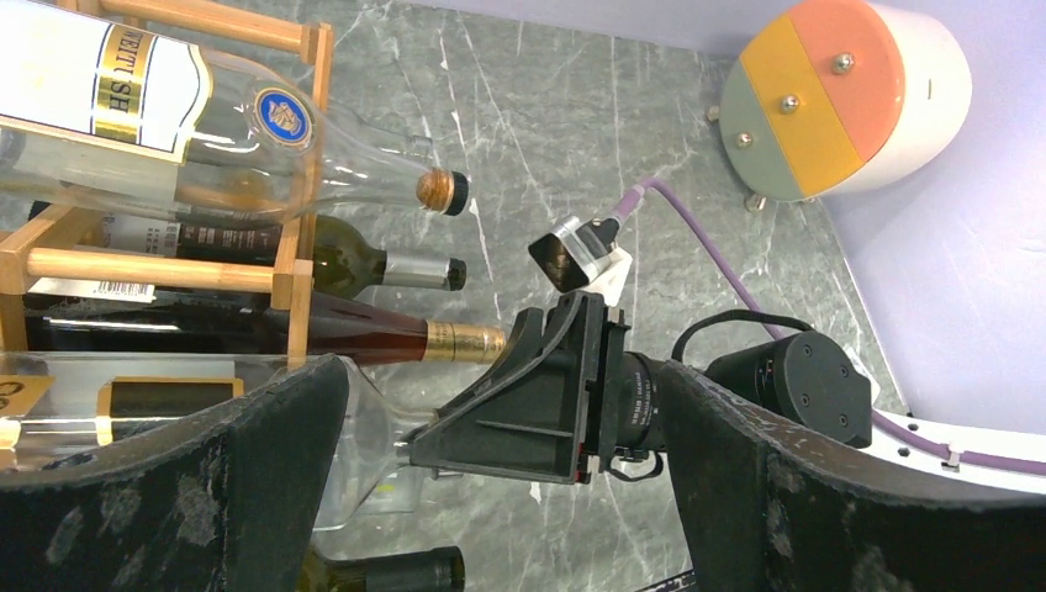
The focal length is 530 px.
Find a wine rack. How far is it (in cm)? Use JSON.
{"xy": [37, 255], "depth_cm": 22.2}
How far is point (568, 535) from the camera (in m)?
0.506
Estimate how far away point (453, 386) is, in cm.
51.3
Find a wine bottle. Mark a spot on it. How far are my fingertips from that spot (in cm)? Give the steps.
Where the fingertips would meet: pixel (499, 362), depth: about 14.9 cm
Wine bottle: pixel (147, 117), depth: about 22.4 cm
Forward = object depth - fingertip depth = 22.4 - 14.9 = 7.5 cm
Right of the fingertips: about -15.3 cm
Down from the fingertips: about -9.5 cm
Total distance = sqrt(forward^2 + right^2 + down^2) = sqrt(7.5^2 + (-15.3)^2 + (-9.5)^2) = 19.5 cm
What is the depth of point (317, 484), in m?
0.125
